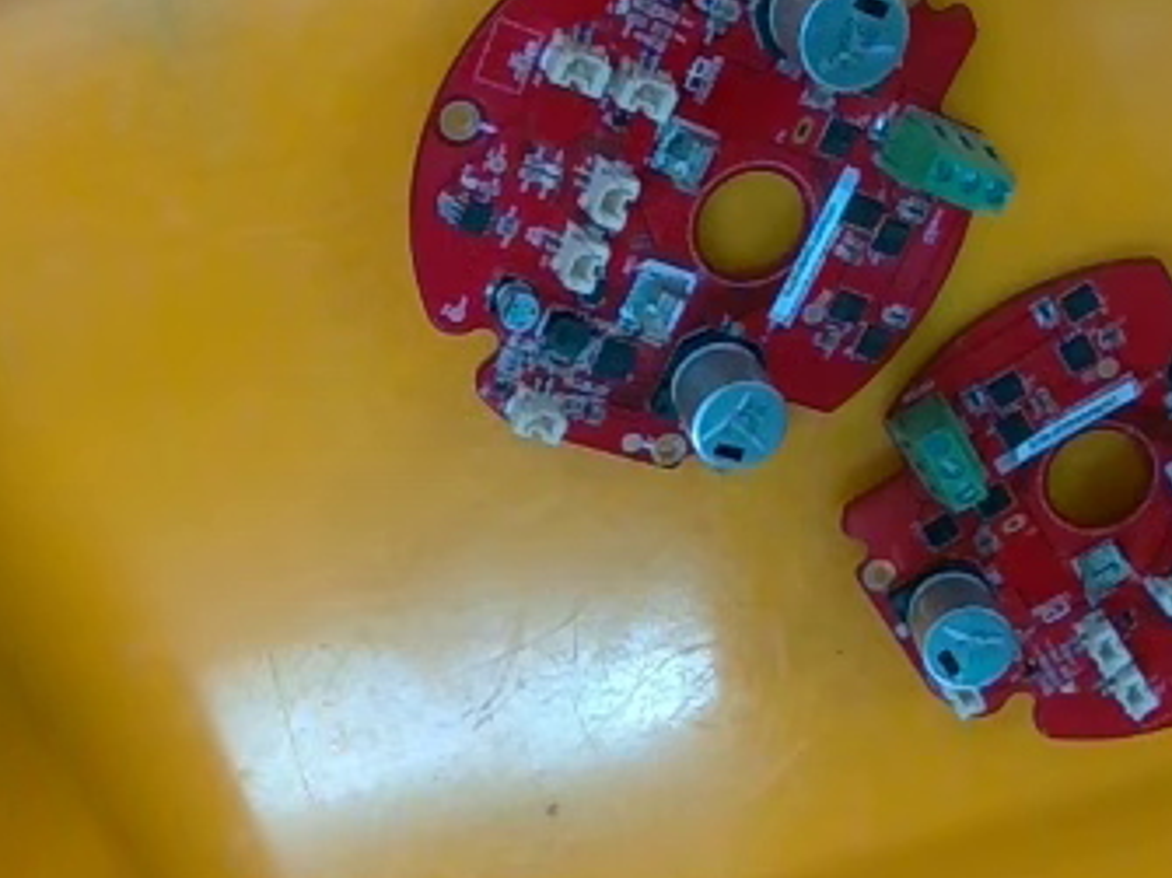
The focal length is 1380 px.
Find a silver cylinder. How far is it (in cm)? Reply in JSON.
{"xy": [725, 407], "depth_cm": 21.5}
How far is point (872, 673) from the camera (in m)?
0.268
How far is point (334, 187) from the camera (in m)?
0.219
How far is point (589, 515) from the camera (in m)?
0.249
